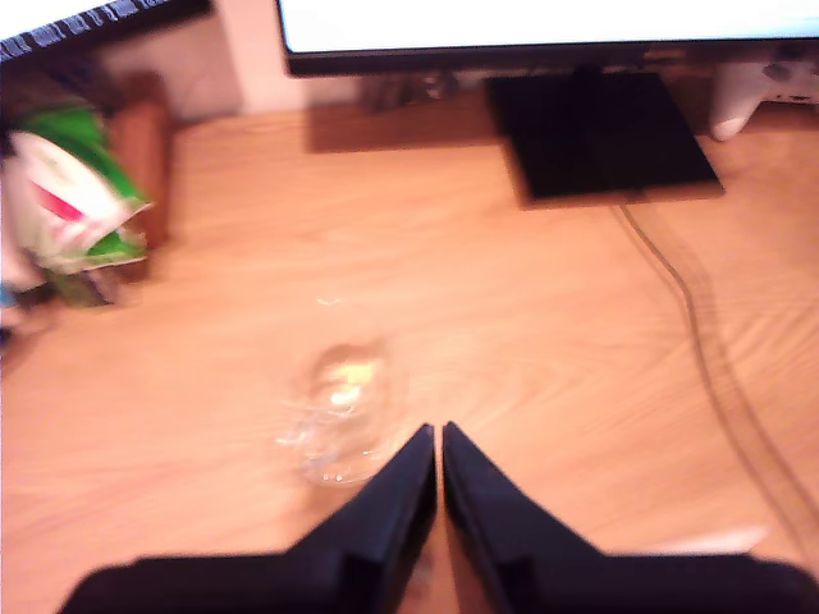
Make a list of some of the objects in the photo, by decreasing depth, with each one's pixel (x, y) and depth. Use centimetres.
black computer monitor: [595, 128], 55.3 cm
white plastic object: [740, 87], 54.5 cm
brown cylindrical object: [141, 132], 45.6 cm
clear plastic cup: [338, 397], 38.7 cm
green and white packet: [81, 201], 37.7 cm

